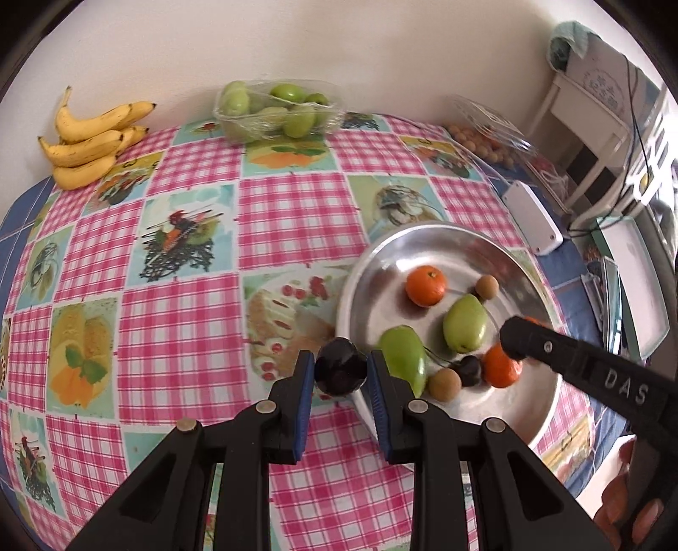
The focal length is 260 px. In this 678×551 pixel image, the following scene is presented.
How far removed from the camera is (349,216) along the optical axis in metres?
0.265

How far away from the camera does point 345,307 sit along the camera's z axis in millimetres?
181

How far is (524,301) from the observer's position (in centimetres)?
23.3

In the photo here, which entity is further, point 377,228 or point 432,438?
point 377,228

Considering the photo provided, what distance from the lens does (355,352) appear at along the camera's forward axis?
0.125m

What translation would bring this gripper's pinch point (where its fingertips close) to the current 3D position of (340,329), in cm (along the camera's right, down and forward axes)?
(0.2, -0.9, 4.2)

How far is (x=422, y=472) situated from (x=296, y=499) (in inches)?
5.68

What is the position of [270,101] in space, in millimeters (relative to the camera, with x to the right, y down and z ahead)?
(-92, -259, 276)

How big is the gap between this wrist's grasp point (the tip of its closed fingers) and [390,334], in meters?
0.064

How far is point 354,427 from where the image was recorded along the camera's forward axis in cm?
17.3

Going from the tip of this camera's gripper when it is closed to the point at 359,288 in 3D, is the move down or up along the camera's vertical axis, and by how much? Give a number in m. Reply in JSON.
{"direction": "up", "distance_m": 0.037}

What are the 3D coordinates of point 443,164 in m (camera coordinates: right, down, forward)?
(0.164, -0.198, 0.347)

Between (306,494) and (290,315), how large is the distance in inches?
5.58

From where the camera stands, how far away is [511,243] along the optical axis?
297 mm

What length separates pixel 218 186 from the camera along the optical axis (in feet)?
0.849

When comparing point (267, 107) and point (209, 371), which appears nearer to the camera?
point (209, 371)

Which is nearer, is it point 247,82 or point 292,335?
point 292,335

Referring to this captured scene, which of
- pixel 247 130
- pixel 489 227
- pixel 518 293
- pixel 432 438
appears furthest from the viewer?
pixel 489 227

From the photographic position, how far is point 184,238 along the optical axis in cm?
22.4

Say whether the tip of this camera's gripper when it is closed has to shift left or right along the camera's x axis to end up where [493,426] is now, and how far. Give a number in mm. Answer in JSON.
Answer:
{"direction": "right", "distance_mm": 49}

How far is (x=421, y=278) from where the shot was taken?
0.209 metres

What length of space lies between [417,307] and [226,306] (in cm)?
16.6

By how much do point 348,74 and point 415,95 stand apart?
138 mm

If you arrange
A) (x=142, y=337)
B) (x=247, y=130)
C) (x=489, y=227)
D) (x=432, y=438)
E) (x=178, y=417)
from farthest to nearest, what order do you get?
(x=489, y=227) → (x=247, y=130) → (x=142, y=337) → (x=178, y=417) → (x=432, y=438)

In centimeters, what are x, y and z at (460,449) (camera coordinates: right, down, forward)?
(3.8, 4.9, 6.3)

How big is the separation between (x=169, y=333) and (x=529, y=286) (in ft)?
1.161

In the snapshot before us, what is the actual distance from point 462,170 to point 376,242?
0.266 meters
